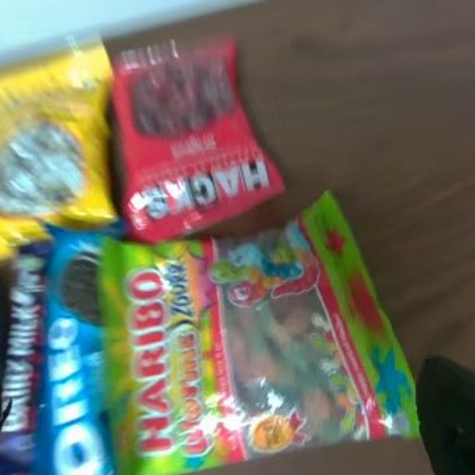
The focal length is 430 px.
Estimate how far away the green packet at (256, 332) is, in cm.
24.6
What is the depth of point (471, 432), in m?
0.073
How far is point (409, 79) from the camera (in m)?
0.335
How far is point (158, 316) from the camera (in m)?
0.259
